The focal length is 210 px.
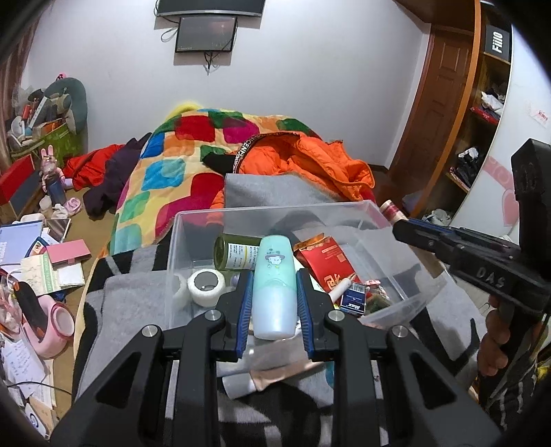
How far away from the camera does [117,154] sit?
697 millimetres

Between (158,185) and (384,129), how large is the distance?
7.557 feet

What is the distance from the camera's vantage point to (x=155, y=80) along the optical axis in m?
1.096

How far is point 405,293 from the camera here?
0.220 meters

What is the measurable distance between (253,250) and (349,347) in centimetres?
17.4

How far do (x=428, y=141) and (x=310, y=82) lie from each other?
4.272ft

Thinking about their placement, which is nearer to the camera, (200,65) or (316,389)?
(316,389)

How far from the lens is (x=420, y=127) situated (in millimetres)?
1663

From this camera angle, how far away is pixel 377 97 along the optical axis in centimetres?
167.1

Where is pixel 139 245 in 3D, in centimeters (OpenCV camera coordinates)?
(-28.8, 5.1, 37.9)

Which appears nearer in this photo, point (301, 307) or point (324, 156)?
point (301, 307)

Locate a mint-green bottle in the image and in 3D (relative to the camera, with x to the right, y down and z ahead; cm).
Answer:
(274, 285), at (-0.1, 3.5, 11.0)

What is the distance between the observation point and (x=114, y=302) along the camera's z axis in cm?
17.7

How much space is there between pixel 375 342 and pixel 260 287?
67mm

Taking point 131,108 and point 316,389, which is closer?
point 316,389

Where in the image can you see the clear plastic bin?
[276, 210]

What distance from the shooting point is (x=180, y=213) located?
216 millimetres

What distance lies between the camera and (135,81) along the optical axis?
3.371 feet

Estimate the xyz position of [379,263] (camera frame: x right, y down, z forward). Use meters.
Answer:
(0.147, 0.059, 0.270)
